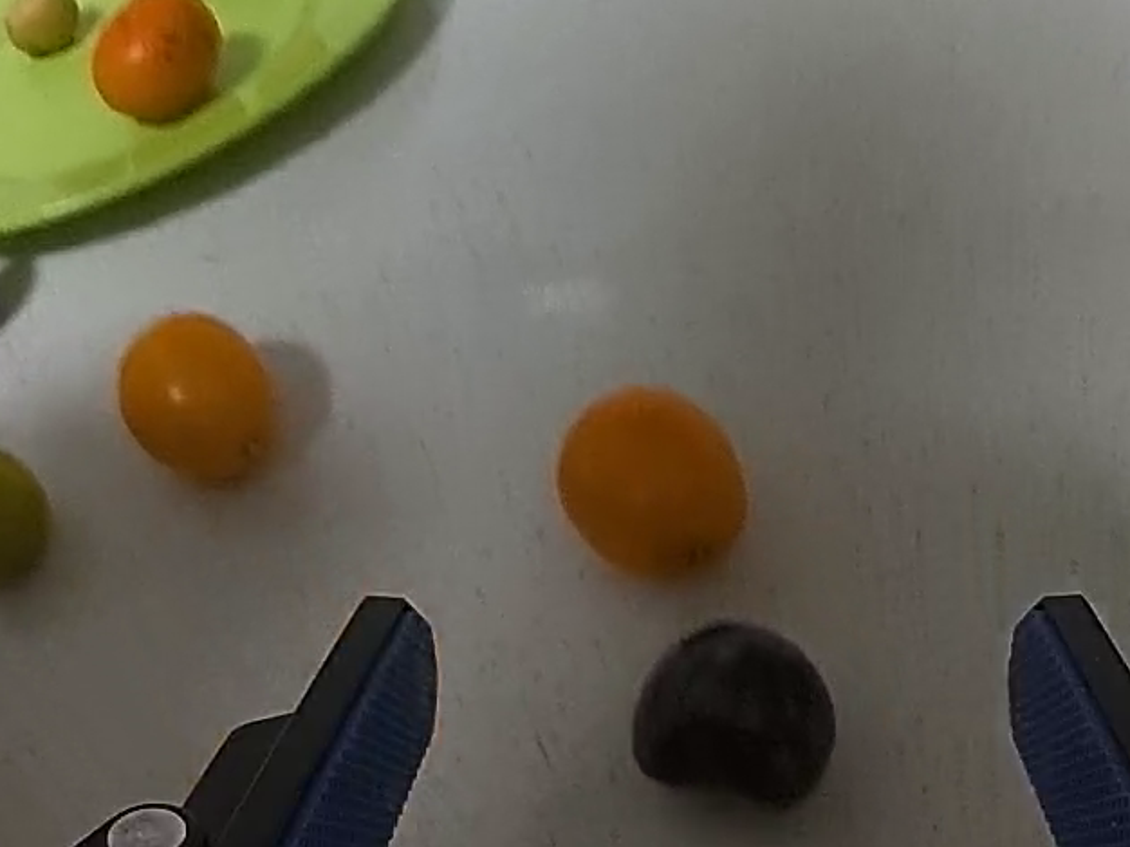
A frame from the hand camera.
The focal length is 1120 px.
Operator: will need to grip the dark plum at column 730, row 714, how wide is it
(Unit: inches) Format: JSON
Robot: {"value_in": 1.2}
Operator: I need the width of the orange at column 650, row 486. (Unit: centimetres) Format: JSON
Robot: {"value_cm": 3.0}
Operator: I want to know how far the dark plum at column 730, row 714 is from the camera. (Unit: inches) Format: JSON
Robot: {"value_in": 6.0}
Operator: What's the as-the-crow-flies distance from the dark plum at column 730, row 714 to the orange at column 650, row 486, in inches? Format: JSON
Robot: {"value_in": 1.7}
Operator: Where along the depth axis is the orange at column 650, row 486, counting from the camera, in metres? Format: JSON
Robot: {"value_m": 0.181}
